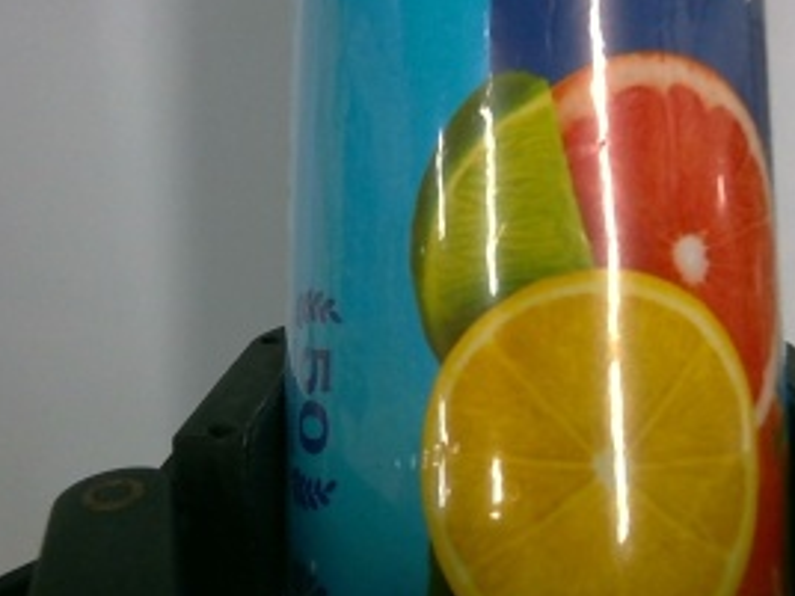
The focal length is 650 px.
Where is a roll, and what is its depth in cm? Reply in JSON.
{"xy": [541, 309], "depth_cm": 6.5}
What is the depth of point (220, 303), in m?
0.20
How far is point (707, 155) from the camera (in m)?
0.07
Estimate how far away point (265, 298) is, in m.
0.21
